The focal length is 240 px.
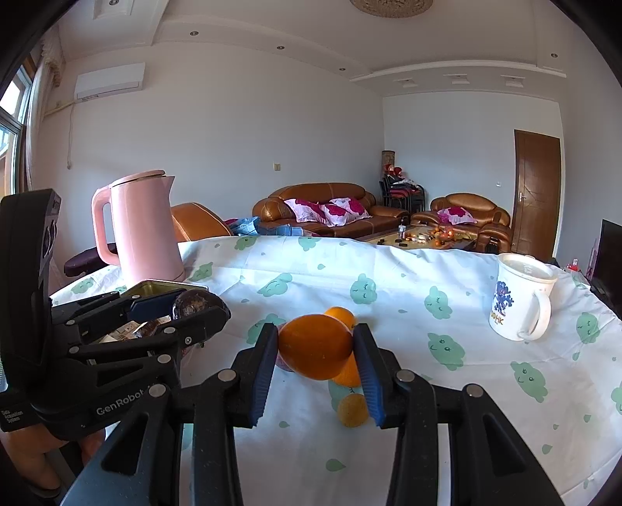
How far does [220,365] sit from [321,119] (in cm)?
369.8

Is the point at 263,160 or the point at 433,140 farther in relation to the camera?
the point at 433,140

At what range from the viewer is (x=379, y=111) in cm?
388.0

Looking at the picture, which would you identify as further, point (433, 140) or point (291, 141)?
point (433, 140)

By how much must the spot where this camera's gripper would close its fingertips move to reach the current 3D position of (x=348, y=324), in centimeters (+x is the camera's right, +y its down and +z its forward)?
(3.8, 2.8, 13.7)

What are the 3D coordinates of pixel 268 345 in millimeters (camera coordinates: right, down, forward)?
(-20, 34, 100)

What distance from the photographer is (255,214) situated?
8.861 feet

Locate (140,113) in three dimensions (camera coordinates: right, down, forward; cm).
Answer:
(-176.5, -157.3, 156.0)

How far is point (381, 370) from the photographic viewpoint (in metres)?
0.08

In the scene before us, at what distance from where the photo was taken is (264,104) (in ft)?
8.08

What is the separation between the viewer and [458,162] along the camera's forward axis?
10.629ft

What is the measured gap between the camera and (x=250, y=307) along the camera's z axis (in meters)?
0.34

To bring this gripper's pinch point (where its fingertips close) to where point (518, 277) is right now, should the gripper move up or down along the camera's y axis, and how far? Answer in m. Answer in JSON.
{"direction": "up", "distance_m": 0.025}

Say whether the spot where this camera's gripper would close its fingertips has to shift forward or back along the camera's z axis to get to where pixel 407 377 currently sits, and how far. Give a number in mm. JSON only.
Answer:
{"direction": "back", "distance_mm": 55}

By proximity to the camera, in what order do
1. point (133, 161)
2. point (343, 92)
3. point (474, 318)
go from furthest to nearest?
point (343, 92)
point (133, 161)
point (474, 318)

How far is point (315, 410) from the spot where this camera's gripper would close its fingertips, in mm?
97

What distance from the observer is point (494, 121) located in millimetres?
2505

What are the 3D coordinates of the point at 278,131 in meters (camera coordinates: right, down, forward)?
(-0.461, -1.761, 2.706)

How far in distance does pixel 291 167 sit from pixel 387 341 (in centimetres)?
310.0

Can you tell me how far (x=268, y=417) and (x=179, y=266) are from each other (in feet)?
1.24

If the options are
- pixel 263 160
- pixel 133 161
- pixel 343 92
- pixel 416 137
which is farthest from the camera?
pixel 416 137

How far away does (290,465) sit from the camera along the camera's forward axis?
12.6 centimetres

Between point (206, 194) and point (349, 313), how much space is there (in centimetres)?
255.0

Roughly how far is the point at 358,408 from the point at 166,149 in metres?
2.68

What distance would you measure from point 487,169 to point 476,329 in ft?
13.43

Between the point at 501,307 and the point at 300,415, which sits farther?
the point at 501,307

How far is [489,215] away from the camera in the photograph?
8.989 ft
